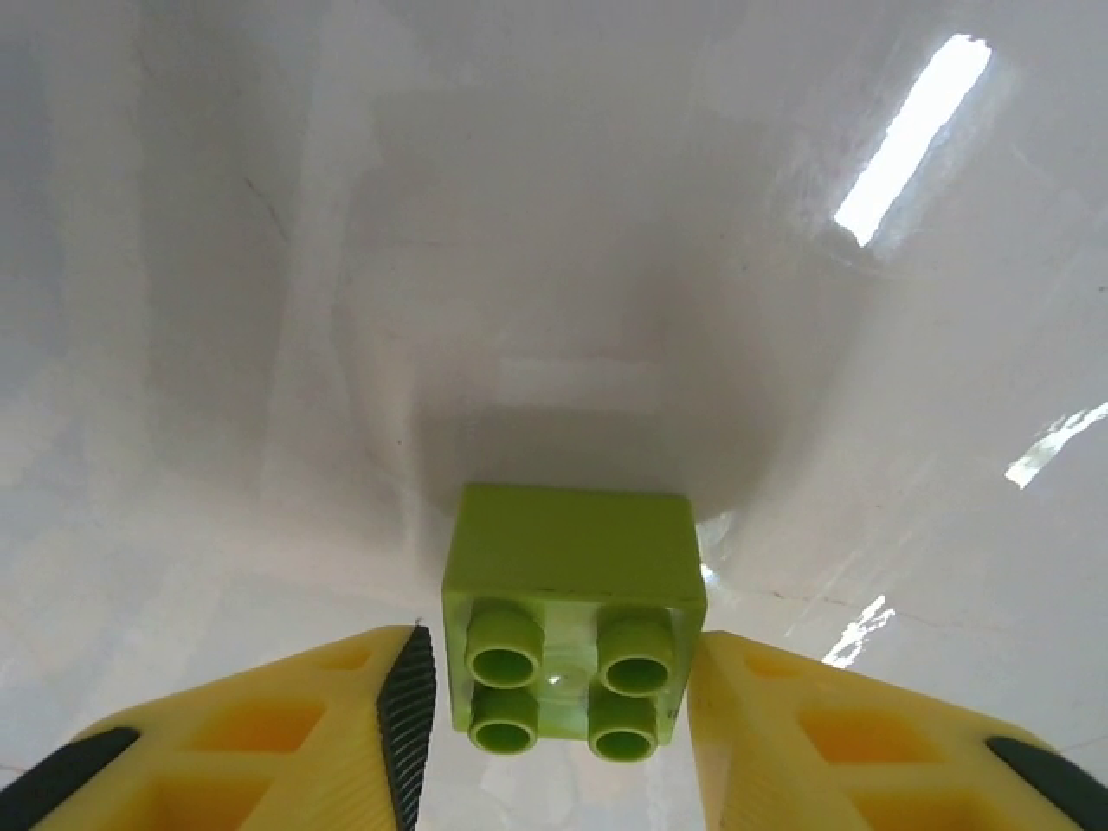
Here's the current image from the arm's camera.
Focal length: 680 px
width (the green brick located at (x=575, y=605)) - 31 millimetres
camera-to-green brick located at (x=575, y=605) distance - 80 millimetres
